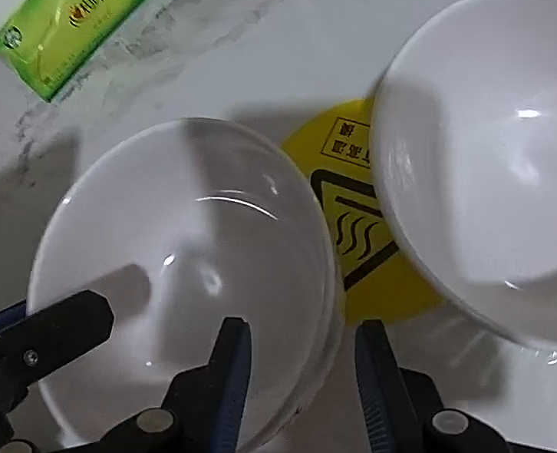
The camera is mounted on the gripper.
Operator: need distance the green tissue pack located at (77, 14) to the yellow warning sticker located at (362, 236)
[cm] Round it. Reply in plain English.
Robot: Straight line: 23 centimetres.
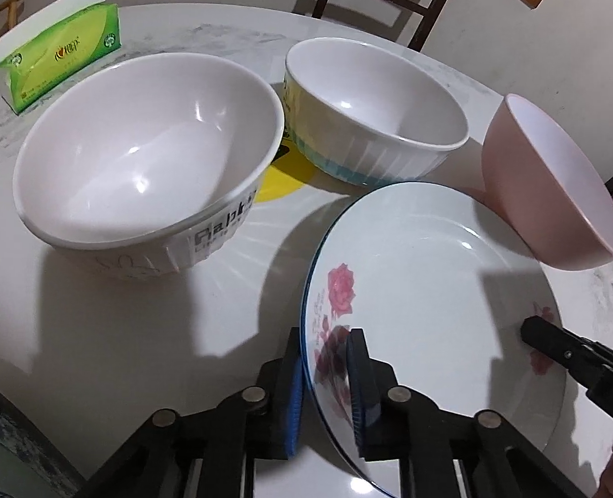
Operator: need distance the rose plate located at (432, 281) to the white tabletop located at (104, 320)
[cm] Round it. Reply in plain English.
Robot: Straight line: 17 centimetres.
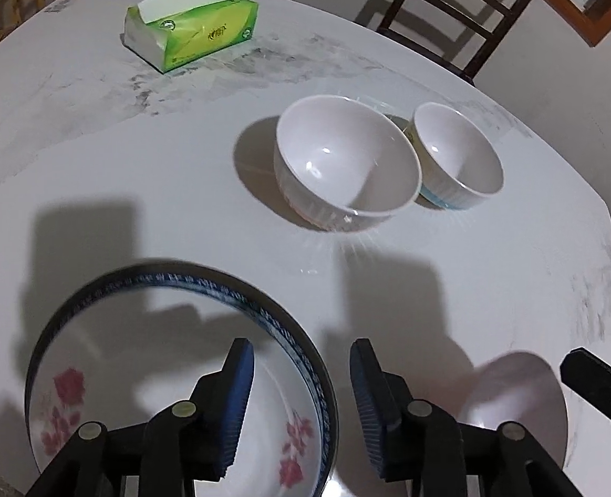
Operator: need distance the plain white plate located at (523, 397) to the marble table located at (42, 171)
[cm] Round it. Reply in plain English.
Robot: Straight line: 44 centimetres.
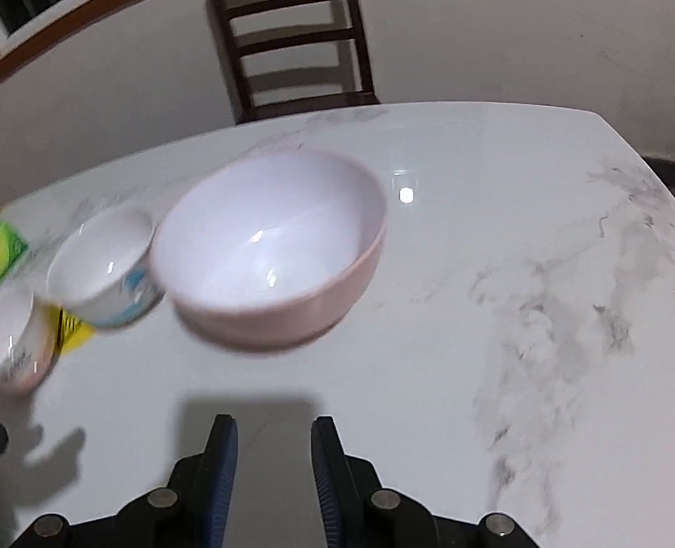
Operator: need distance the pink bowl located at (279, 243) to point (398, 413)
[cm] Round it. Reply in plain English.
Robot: Straight line: 17 centimetres.
